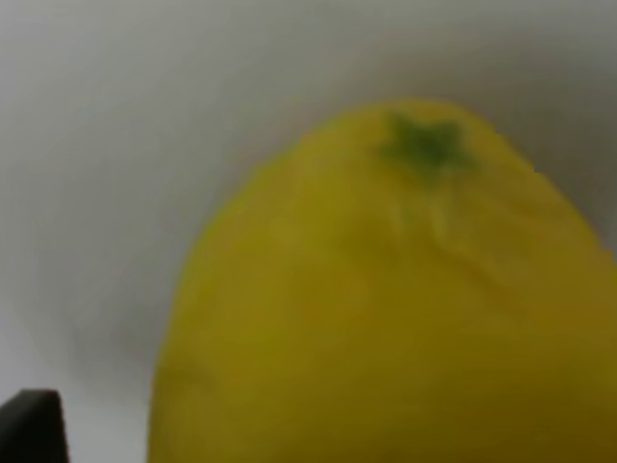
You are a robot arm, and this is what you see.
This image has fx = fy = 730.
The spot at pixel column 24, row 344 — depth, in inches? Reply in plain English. Approximately 6 inches.
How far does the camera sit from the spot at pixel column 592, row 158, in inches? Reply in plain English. Estimated at 5 inches.
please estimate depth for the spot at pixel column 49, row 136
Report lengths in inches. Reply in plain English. That's 5 inches.
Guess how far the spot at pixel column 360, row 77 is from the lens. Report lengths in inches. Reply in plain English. 4 inches from the camera.
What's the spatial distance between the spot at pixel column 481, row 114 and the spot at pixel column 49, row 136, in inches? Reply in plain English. Around 3 inches, point to point.
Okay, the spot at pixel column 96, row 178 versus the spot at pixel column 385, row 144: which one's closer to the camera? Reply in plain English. Should be the spot at pixel column 385, row 144.
